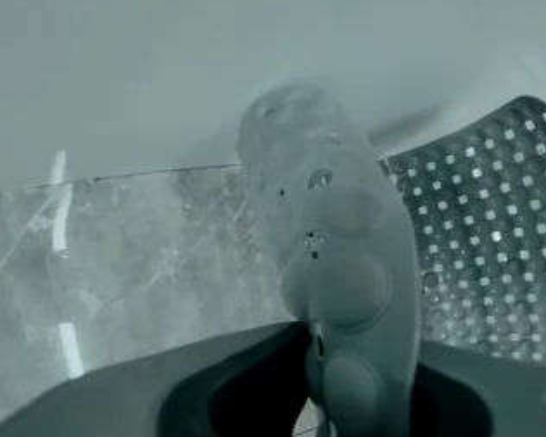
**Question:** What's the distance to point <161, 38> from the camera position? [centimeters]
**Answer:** About 13.2 centimeters from the camera.

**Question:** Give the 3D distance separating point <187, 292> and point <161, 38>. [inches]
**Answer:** It comes to 9.8 inches.

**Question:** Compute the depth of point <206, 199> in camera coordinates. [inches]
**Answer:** Estimated at 12.5 inches.

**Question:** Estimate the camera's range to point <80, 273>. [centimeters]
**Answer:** Roughly 27.5 centimeters.

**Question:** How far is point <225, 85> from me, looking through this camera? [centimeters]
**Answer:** Around 18.4 centimeters.

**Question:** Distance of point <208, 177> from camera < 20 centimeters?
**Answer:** No

